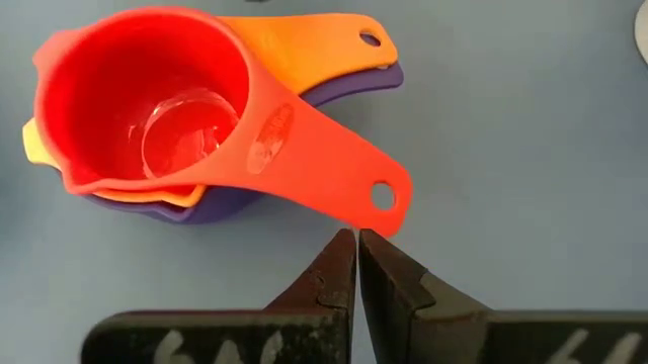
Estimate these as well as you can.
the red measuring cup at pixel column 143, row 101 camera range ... 14.4cm
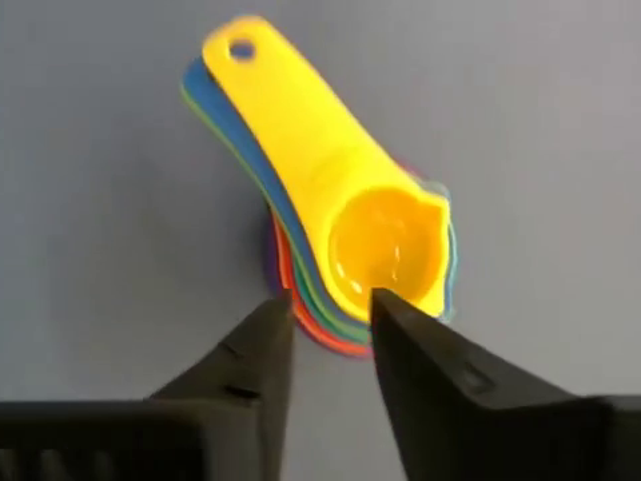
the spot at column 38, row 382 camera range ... 19.4cm
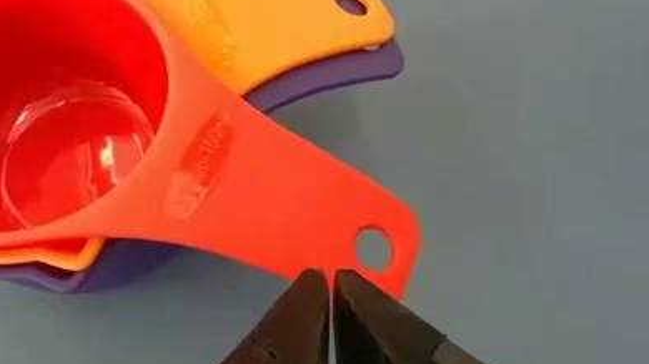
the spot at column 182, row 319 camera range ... 16.5cm
